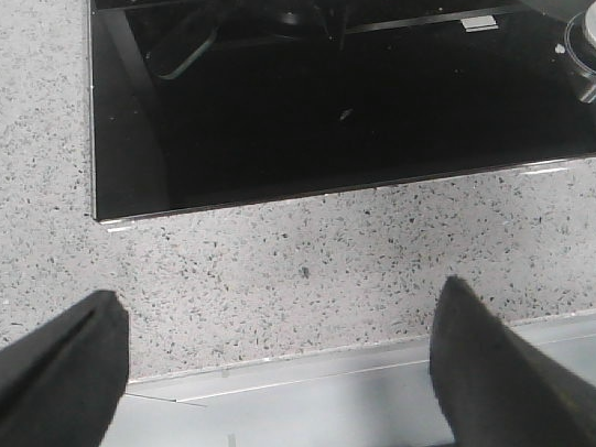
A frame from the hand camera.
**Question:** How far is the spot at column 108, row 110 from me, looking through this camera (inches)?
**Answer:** 12.5 in.

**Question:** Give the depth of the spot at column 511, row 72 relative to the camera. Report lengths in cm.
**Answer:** 32.5 cm.

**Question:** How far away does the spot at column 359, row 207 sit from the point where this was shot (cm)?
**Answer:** 29.9 cm.

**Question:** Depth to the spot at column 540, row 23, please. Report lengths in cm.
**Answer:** 33.6 cm.

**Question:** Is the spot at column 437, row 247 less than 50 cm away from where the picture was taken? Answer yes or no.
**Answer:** Yes.

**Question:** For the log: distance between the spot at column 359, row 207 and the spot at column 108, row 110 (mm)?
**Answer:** 157 mm.

